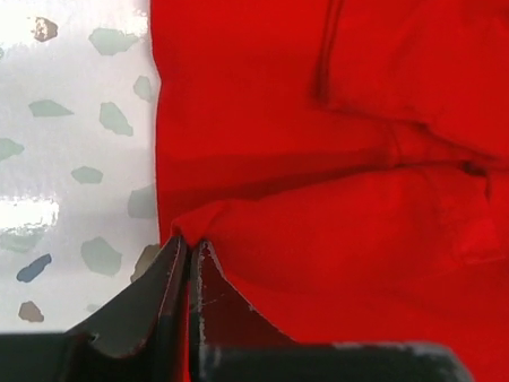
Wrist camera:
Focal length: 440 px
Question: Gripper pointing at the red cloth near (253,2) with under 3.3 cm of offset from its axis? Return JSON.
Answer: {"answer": false}

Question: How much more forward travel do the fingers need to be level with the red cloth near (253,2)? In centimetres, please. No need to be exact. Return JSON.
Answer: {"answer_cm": 7}

